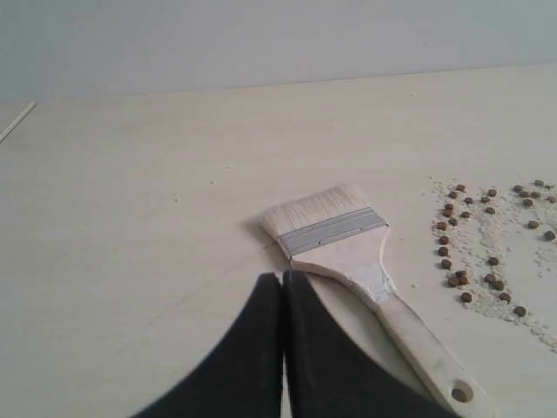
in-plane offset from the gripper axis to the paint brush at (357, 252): 6 cm right, then 10 cm down.
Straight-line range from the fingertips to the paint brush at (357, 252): 24 cm.
